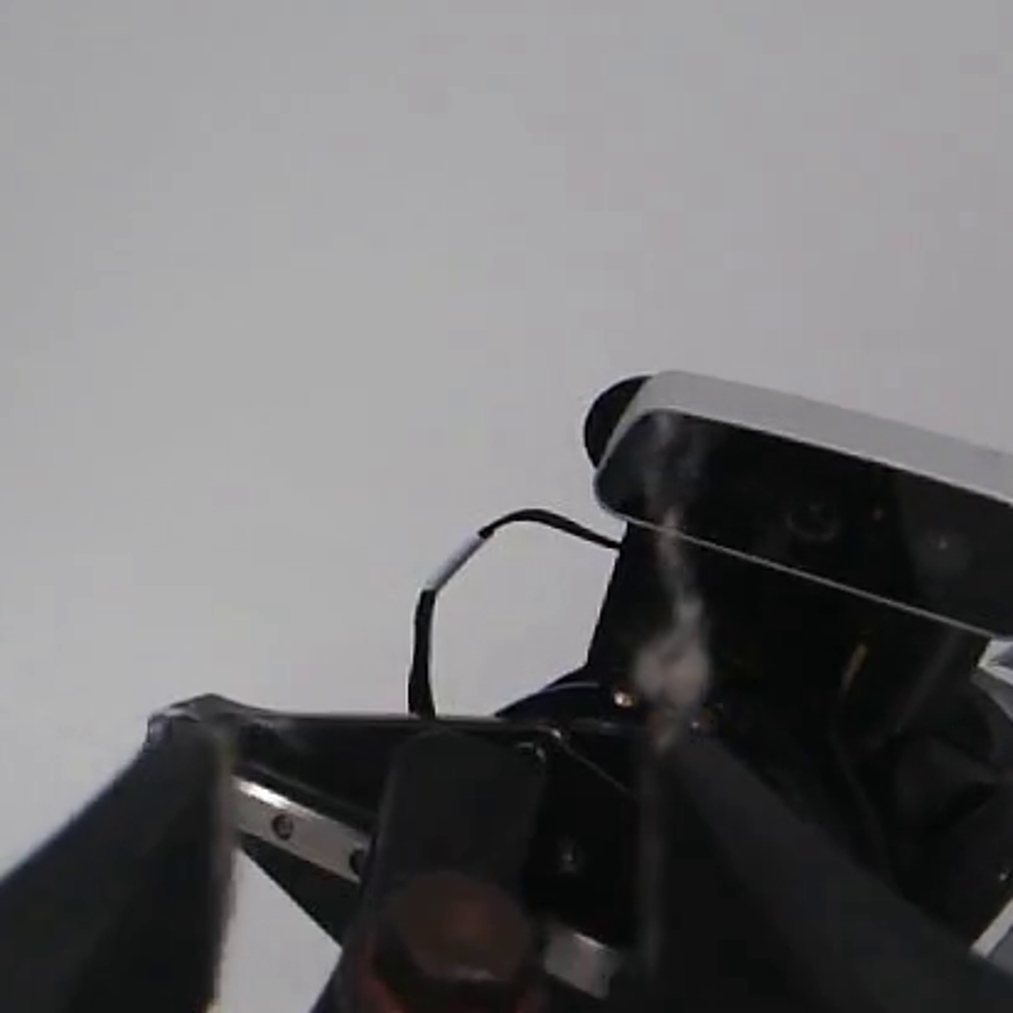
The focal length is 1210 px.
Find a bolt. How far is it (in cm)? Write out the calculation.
Position in the image: (453, 962)
Opposite edges: (373, 944), (535, 961)
Span in the image = sqrt((535 - 373)^2 + (961 - 944)^2) = 163 px
Physical span ≈ 1.8 cm
Distance from the camera = focal length * physical span / span in the image = 1210 * 1.8 / 163 = 13.4 cm
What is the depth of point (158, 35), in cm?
61.4
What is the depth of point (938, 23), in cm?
53.5
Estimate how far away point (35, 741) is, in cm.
76.1
